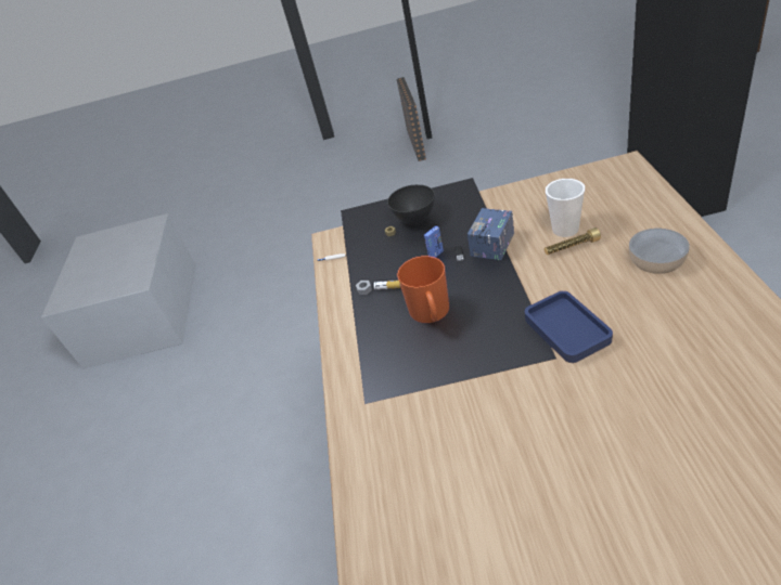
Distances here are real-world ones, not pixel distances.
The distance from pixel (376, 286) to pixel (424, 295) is 15.6 centimetres.
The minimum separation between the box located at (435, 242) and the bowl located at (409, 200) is 7.8 centimetres.
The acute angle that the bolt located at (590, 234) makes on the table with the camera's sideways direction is 15°.
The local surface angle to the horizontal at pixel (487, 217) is 0°.
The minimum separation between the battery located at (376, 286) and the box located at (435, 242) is 8.4 centimetres.
